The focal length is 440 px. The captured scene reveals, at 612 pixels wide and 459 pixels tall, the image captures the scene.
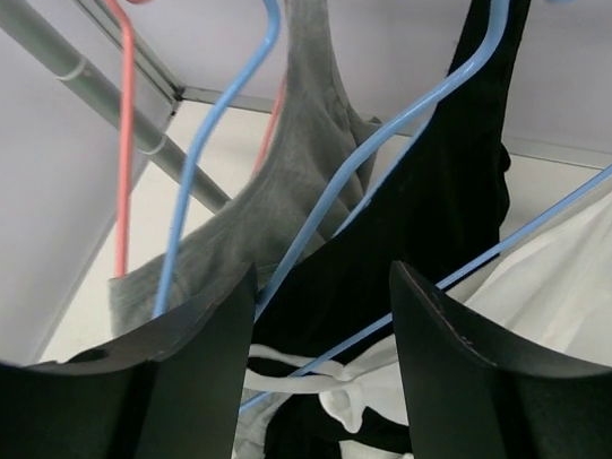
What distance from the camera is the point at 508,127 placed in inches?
20.27

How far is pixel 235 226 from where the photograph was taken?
0.835 ft

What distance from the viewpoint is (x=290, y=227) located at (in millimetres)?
306

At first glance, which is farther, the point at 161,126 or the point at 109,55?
the point at 161,126

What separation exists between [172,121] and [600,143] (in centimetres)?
61.2

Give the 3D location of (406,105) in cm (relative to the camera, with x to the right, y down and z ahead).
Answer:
(12.9, -15.9, 55.8)

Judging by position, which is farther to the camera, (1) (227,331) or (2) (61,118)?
(2) (61,118)

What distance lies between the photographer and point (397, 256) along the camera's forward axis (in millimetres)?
288

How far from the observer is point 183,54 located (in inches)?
26.34

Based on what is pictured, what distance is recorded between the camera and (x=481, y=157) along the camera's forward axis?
0.980 feet

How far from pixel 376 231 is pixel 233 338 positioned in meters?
0.15

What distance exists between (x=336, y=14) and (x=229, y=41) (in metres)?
0.19

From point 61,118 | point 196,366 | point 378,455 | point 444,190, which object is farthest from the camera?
point 61,118

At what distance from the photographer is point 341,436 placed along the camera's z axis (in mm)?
438

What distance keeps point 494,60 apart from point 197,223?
479 mm

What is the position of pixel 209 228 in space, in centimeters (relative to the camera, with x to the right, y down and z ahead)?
(-5.0, 0.0, 23.4)

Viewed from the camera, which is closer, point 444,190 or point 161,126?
point 444,190

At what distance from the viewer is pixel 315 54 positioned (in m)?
0.30

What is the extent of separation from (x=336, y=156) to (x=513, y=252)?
169 millimetres

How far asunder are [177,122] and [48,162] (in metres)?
0.20

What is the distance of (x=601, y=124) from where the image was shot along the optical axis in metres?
0.45

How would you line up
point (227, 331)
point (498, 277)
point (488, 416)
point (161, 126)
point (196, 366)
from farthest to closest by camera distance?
point (161, 126)
point (498, 277)
point (227, 331)
point (196, 366)
point (488, 416)

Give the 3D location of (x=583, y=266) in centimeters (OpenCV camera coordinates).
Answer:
(16.5, 2.2, 25.4)
